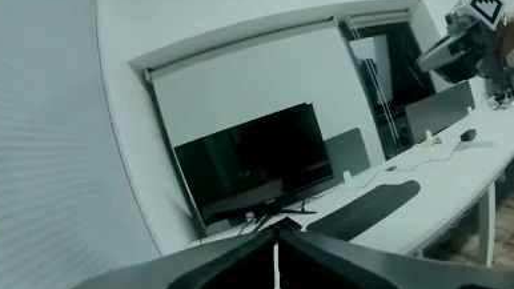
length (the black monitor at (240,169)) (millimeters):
614
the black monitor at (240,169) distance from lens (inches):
32.6
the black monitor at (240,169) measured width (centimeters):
38.6
